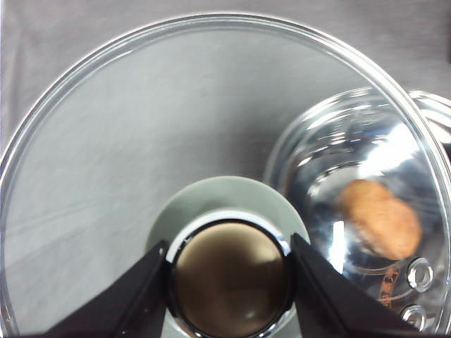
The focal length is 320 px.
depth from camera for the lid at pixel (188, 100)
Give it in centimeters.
51.2 centimeters
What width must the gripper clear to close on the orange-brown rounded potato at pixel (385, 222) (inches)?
2.4 inches
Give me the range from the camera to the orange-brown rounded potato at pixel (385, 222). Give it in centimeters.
33.0 centimeters
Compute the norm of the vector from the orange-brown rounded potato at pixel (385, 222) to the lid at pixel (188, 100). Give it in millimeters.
335 millimeters
